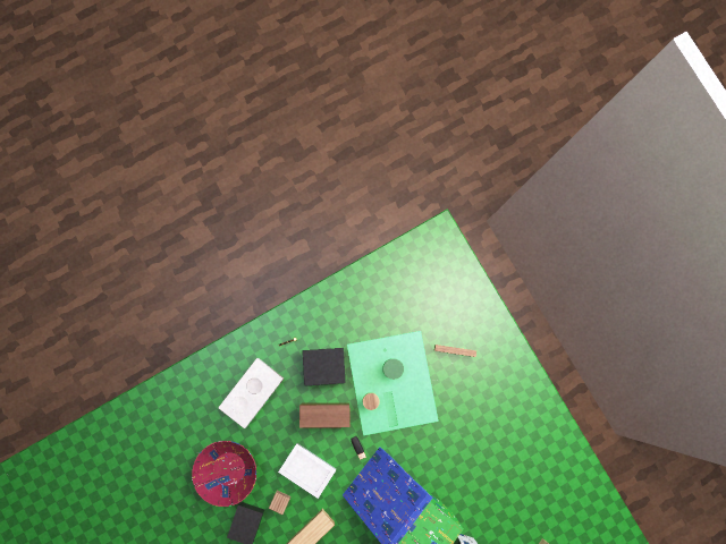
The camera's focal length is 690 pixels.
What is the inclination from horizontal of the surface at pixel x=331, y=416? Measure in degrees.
0
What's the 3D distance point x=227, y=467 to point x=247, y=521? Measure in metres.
0.089
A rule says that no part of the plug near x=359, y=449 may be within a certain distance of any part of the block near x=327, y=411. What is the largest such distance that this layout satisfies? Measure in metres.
0.021
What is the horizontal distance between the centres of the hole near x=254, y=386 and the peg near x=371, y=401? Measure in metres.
0.185
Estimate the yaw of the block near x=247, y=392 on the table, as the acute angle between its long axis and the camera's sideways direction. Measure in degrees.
53
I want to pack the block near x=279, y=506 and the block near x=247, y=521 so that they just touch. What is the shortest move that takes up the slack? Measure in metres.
0.010
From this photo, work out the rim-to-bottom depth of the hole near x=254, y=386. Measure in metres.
0.012
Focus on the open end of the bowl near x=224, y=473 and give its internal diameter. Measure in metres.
0.095
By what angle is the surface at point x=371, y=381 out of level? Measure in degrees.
0
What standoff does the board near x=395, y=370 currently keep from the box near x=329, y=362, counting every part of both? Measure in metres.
0.006
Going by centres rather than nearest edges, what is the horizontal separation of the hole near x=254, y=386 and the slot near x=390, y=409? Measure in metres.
0.218
